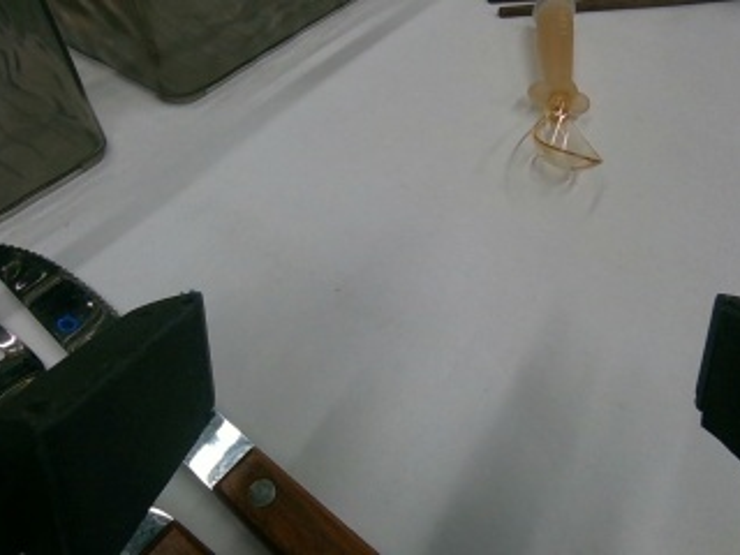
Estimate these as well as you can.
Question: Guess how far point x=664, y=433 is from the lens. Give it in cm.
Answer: 13.4 centimeters or so.

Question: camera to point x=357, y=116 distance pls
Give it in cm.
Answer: 20.5 centimeters.

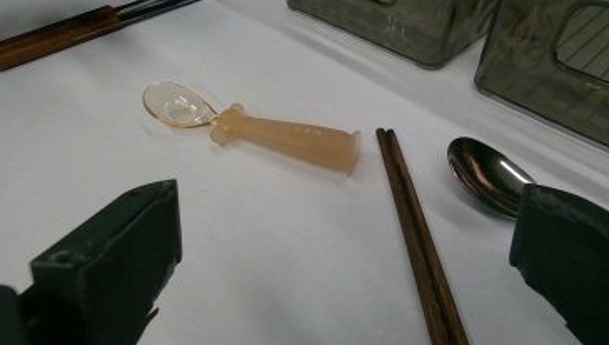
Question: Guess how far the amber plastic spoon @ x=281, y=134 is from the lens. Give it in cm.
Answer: 18.5 centimeters or so.

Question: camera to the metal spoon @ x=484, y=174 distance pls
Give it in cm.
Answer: 15.0 centimeters.

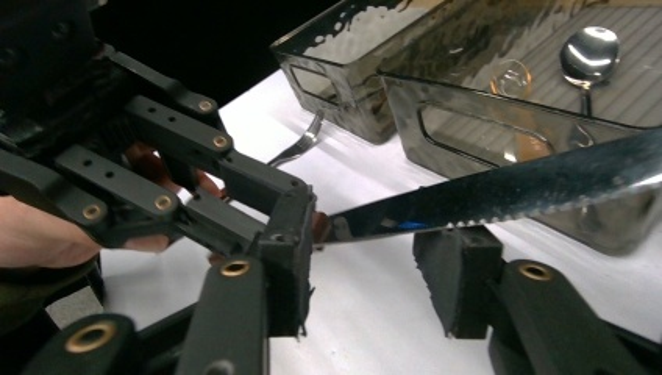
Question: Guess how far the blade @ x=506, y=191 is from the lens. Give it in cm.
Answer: 8.2 centimeters or so.

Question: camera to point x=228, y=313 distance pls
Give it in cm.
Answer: 5.8 centimeters.

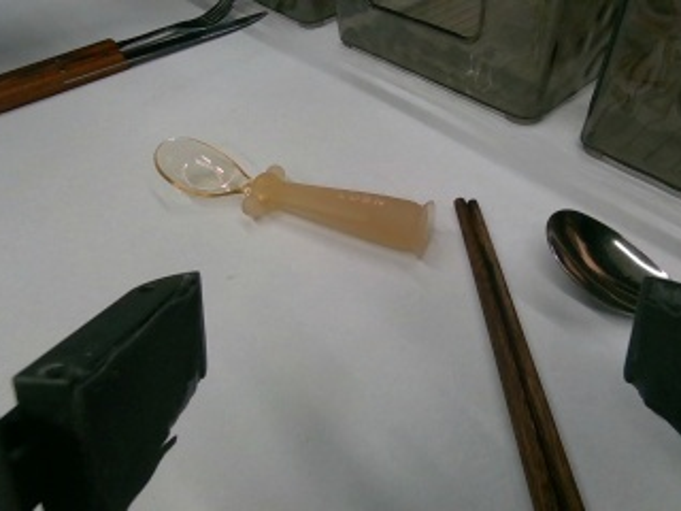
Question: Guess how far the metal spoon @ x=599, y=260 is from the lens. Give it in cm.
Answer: 14.4 centimeters or so.

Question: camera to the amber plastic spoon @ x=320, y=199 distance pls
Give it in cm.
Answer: 18.8 centimeters.

